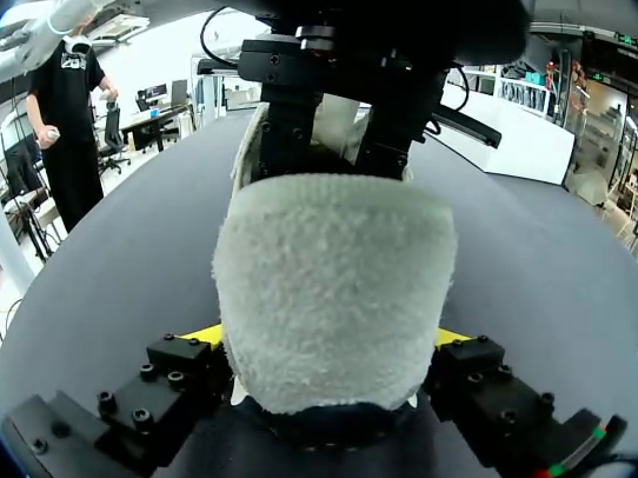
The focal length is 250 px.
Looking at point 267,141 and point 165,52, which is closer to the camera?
point 267,141

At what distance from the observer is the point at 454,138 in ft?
1.519

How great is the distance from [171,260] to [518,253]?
33.6 cm

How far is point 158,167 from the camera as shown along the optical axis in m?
0.385

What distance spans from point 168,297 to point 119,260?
9.0 cm

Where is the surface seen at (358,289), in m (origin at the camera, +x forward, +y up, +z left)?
(0.051, -0.010, -0.008)

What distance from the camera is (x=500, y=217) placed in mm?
252

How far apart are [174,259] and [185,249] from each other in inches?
0.61

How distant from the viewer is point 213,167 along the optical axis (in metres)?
0.362

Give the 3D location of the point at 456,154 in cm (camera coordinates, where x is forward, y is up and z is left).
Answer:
(45.5, 18.2, -29.6)

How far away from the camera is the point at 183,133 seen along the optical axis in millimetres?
1879

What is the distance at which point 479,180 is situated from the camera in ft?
1.133

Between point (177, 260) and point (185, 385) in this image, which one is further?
point (177, 260)

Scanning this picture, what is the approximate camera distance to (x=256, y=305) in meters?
0.055

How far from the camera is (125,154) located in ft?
10.969

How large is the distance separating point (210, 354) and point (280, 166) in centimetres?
8.4

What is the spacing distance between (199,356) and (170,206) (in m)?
0.257

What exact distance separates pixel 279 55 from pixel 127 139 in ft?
17.098

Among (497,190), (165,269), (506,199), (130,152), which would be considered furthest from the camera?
(130,152)

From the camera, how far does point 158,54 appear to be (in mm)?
3001

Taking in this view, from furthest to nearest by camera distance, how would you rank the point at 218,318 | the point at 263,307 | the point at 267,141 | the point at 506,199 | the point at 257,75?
the point at 506,199
the point at 218,318
the point at 267,141
the point at 257,75
the point at 263,307

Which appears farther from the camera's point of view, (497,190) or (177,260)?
(497,190)

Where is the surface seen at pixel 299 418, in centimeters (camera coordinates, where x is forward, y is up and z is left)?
(5.4, -4.9, 0.6)
